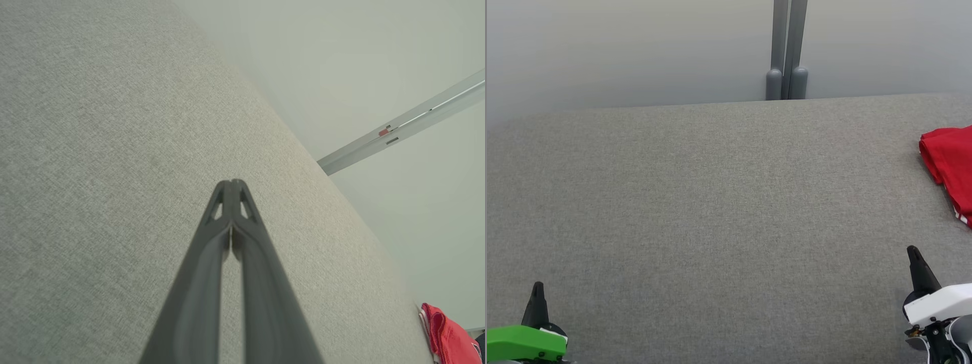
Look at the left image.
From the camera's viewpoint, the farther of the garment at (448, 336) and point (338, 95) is point (338, 95).
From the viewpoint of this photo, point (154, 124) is 21 cm away.
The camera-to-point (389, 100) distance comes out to 69 cm.
